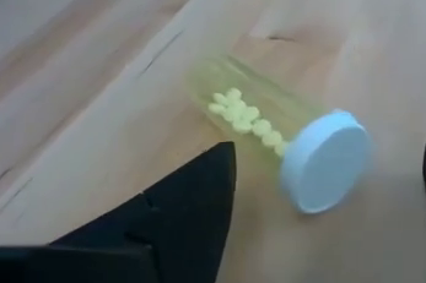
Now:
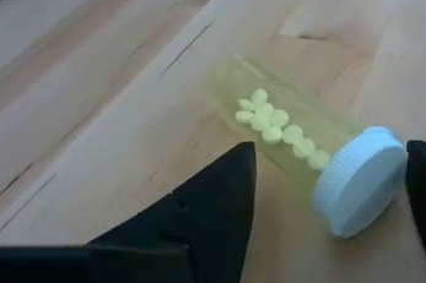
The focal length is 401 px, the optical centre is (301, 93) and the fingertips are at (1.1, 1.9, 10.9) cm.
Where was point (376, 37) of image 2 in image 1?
[340, 34]
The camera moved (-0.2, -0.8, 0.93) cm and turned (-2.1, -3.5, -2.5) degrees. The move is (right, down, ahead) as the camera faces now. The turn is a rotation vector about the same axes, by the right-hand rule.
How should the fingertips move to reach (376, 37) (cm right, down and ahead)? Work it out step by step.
Match in image 1: (340, 34)
Lens distortion: small
Corrected for the turn = (340, 34) rotated by (2.1, 3.5, 2.5) degrees = (368, 21)
Shift in y = 21 - 37 = -16 px
Pixels from centre = 21 - 93 = -72 px
Depth = (focal length * move down - pixels from centre * move ahead) / shift = (401 * (-0.8) - (-72) * 0.93) / (-16) = (-320.8 - (-66.96)) / (-16) = -253.84 / (-16) = 15.9 cm
Right of the camera = (x - centre x) * depth / focal length = (376 - 301) * 15.9 / 401 = 3.0 cm
Down from the camera = (y - centre y) * depth / focal length = (37 - 93) * 15.9 / 401 = -2.2 cm
From the fingertips = (right, down, depth) - fingertips = (3.0, -2.2, 15.9) - (1.1, 1.9, 10.9) = (1.9, -4.1, 5.0) cm
Between the fingers? no
